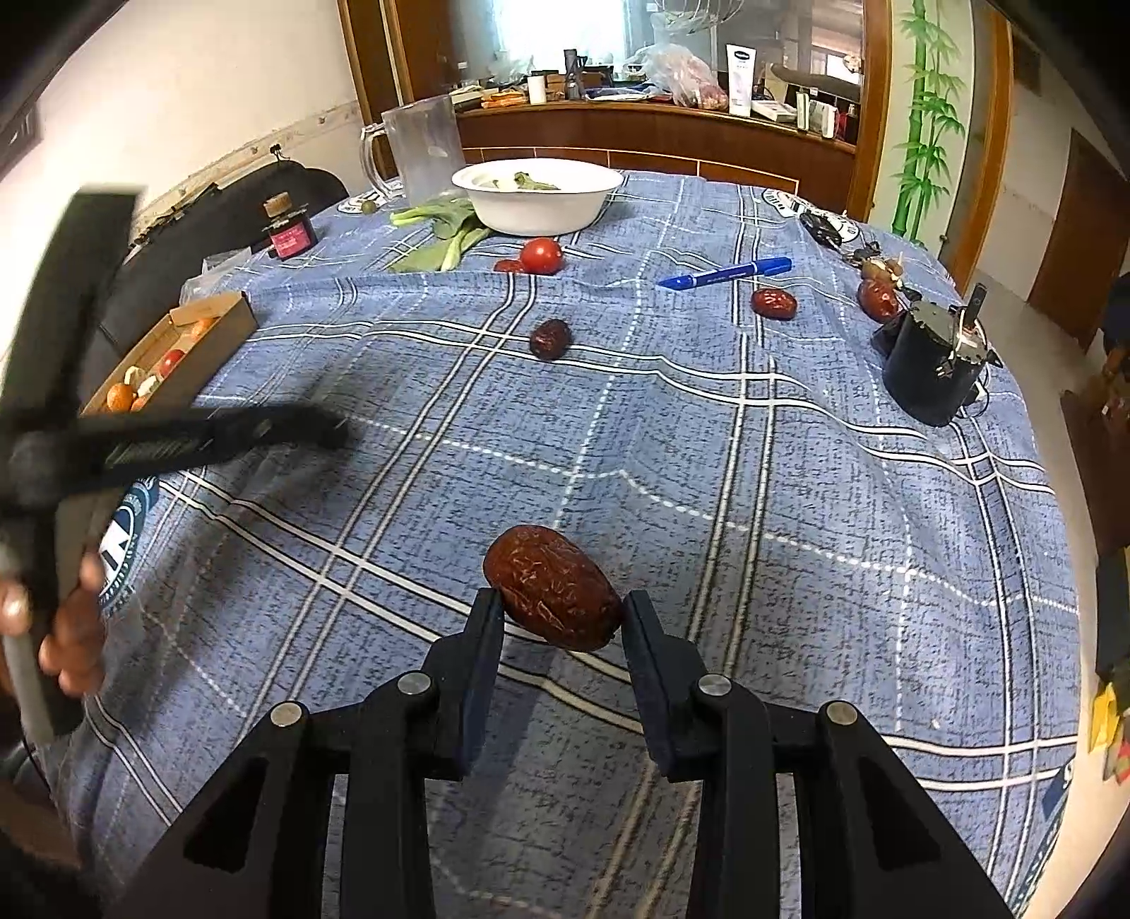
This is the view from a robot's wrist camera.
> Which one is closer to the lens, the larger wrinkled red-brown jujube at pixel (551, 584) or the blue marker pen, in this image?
the larger wrinkled red-brown jujube
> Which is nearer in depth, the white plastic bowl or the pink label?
the white plastic bowl
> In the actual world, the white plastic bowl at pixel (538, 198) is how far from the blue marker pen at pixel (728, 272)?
157mm
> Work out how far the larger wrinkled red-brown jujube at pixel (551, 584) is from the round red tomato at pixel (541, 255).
255mm
